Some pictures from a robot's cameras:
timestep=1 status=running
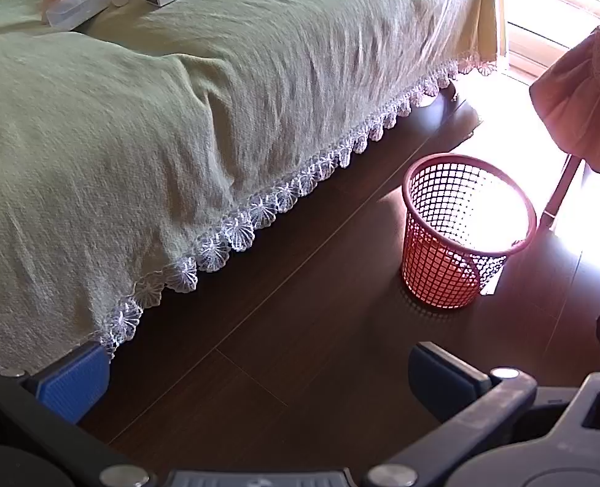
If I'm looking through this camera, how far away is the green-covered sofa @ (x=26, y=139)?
Around 35 cm.
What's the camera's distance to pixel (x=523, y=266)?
The depth is 88 cm.
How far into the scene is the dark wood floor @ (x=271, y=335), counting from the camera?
The depth is 71 cm.
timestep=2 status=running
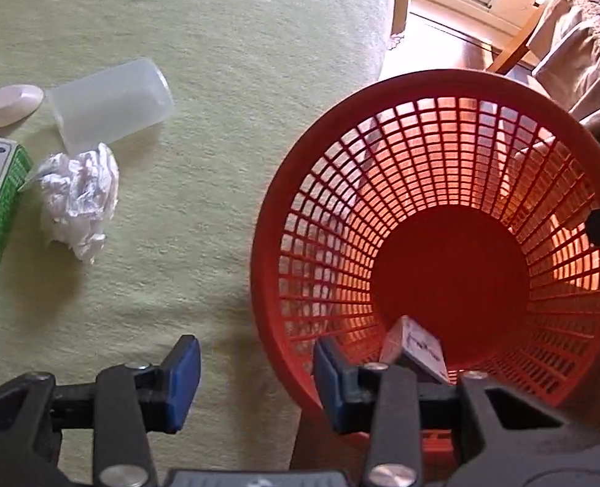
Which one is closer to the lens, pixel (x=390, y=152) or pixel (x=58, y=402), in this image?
Pixel (x=58, y=402).
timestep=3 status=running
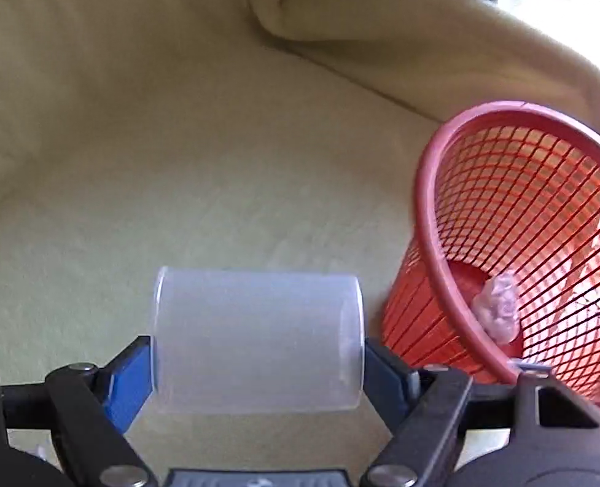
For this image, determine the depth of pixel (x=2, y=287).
36 cm or so.
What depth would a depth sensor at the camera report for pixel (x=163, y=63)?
Around 55 cm.
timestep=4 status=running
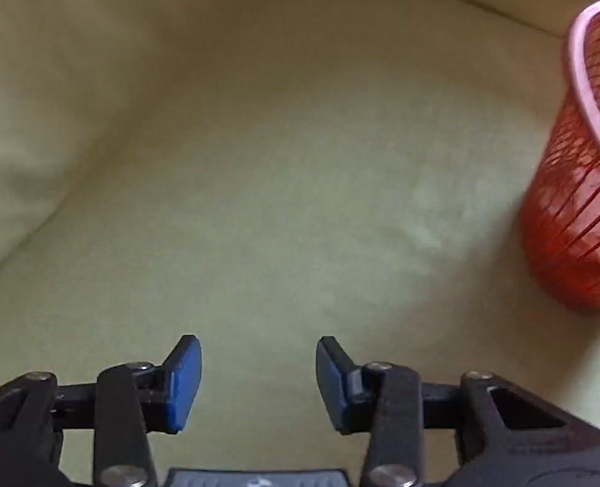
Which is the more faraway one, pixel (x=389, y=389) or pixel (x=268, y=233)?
Looks like pixel (x=268, y=233).
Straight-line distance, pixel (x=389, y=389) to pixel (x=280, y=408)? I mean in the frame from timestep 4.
That's roughly 22 cm.
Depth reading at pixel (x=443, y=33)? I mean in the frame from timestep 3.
It's roughly 50 cm from the lens.
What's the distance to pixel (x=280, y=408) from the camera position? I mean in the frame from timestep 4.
About 30 cm from the camera.
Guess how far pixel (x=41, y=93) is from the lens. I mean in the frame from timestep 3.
Somewhere near 41 cm.
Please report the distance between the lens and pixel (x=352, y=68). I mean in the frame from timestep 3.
58 cm, roughly.
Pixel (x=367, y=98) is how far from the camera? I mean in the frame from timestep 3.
It's roughly 55 cm from the lens.
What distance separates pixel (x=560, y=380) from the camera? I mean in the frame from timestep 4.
Estimated at 29 cm.
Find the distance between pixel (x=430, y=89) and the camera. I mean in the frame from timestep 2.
Somewhere near 24 cm.
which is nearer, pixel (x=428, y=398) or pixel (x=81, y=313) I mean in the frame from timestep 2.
That's pixel (x=428, y=398).
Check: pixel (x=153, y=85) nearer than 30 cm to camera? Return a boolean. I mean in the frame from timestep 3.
False
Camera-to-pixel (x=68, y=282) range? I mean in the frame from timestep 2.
Somewhere near 24 cm.
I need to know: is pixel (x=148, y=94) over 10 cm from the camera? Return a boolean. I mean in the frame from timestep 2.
True
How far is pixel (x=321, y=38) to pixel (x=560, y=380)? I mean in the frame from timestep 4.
Straight line: 39 cm.
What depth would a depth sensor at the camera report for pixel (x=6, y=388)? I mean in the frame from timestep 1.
It's 8 cm away.
